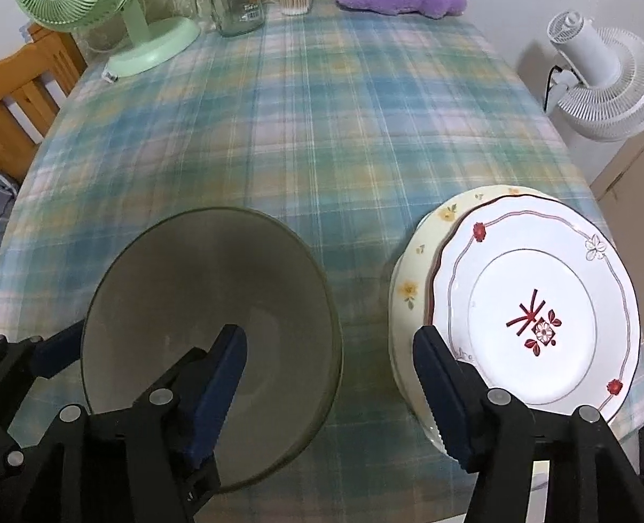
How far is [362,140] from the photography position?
29.7 cm

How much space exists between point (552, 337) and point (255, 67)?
0.427m

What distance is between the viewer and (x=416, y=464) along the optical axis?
18.4 centimetres

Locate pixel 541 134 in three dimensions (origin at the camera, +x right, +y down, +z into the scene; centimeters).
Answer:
(25.8, -14.7, 30.2)

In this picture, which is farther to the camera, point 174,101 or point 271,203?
point 174,101

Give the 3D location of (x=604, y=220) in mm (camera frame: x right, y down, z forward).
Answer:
(301, -40, 253)

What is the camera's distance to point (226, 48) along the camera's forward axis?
1.276 feet

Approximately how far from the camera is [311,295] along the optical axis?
130 mm

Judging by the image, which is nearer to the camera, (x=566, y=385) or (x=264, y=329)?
(x=264, y=329)

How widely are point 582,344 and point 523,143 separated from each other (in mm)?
225

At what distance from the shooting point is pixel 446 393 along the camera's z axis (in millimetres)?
81

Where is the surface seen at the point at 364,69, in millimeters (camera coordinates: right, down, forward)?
(51, -233, 349)

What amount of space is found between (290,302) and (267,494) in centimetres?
14.8

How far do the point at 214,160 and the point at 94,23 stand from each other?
318 millimetres

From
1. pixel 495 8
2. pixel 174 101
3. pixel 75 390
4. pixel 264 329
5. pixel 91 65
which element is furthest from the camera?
pixel 495 8

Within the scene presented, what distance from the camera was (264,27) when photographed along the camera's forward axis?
41.2cm

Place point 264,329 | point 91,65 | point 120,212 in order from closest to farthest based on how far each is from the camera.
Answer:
1. point 264,329
2. point 120,212
3. point 91,65

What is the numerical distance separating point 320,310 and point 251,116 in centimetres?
26.8

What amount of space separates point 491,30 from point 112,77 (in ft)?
2.454

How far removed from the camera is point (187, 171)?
29.1 cm

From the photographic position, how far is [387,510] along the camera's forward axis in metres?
0.170

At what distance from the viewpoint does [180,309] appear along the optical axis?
156mm

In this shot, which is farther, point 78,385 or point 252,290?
point 78,385
